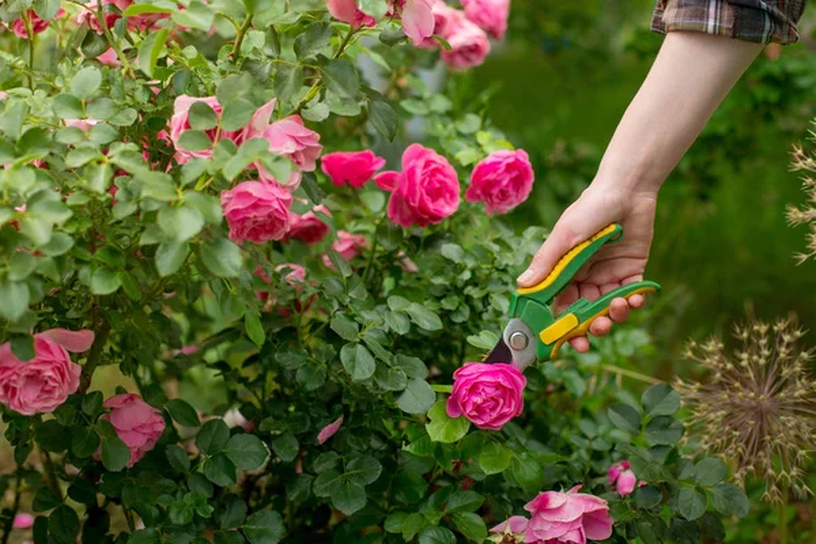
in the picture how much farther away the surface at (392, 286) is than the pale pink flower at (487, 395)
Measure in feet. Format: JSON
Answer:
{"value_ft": 0.9}
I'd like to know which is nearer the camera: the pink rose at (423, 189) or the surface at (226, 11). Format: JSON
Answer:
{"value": "surface at (226, 11)"}
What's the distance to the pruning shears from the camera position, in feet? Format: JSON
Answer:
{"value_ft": 4.1}
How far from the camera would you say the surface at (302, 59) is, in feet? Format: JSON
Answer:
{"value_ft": 3.7}
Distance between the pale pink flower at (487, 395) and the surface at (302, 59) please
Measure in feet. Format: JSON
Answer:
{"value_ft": 1.0}
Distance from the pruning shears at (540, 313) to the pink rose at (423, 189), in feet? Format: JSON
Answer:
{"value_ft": 0.6}
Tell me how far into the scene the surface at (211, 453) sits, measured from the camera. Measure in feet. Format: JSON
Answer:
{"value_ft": 4.1}
